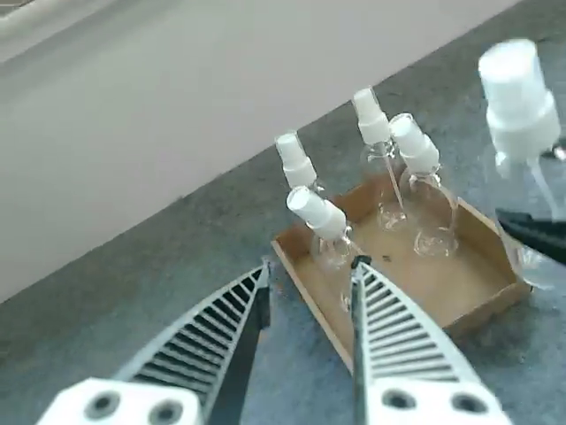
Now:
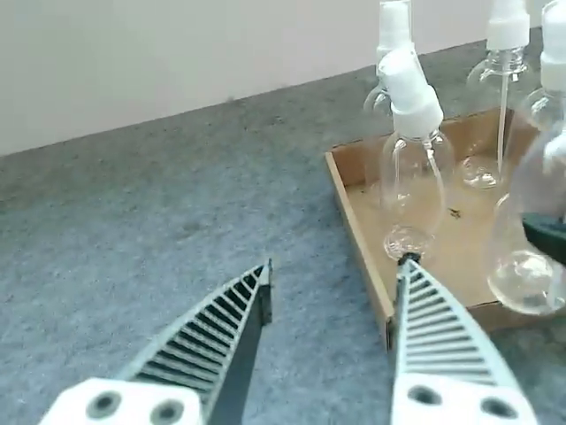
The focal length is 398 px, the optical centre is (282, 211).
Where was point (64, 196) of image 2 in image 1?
[56, 336]
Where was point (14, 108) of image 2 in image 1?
out of view
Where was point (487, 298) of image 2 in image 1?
hidden
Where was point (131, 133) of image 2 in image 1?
[98, 256]
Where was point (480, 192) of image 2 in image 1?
[399, 234]
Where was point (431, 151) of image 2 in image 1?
[347, 238]
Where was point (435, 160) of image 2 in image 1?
[352, 244]
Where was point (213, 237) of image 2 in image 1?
hidden
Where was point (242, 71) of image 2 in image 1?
[181, 174]
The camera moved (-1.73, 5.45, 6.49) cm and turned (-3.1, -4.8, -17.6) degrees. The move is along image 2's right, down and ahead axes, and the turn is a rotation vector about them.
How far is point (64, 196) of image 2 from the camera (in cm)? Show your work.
Same point in image 1: (56, 336)
Lens distortion: small
Without the rotation = (56, 336) rotated by (3.1, 4.8, 17.6) degrees = (78, 243)
Disparity in y = 243 − 196 = 47 px
Pixels from centre = 243 − 211 = 32 px
Depth = (focal length × move down − pixels from centre × move ahead) / disparity = (398 × 5.45 − 32 × 6.49) / 47 = (2169.1 − 207.68) / 47 = 1961.42 / 47 = 41.7 cm
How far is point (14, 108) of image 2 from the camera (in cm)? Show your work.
Same point in image 1: out of view, so can't triangulate
Depth by eye ≈ 46.2 cm
